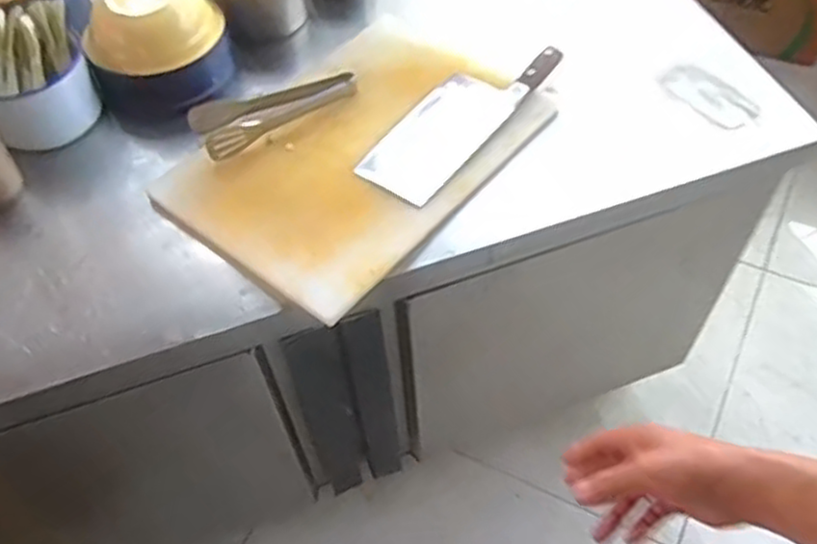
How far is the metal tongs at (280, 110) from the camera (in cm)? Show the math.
Edges: (191, 129), (355, 82)
Physical size ≈ 23.9 cm
Size in pixels = √((355 − 191)² + (129 − 82)²) = 171 px
Focal length ≈ 730 px
Distance from the camera = focal length × physical size ÷ size in pixels = 730 × 23.9 ÷ 171 = 102.0 cm
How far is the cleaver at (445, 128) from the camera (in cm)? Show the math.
Edges: (397, 198), (550, 47)
Physical size ≈ 29.9 cm
Size in pixels = √((550 − 397)² + (198 − 47)²) = 215 px
Distance from the camera = focal length × physical size ÷ size in pixels = 730 × 29.9 ÷ 215 = 101.5 cm
